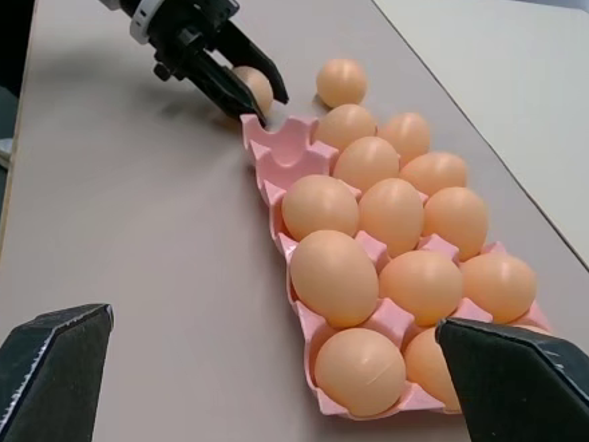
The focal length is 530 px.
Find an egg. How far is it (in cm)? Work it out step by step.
Position in the image: (332, 271)
Edges: (296, 246), (375, 307)
Apparent size = √((375 - 296)² + (307 - 246)²) = 100 px
Real size ≈ 4.7 cm
Distance from the camera = focal length × real size / apparent size = 530 × 4.7 / 100 = 24.9 cm
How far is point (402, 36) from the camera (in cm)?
58.8
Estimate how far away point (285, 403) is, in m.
0.252
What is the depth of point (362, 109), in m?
0.360
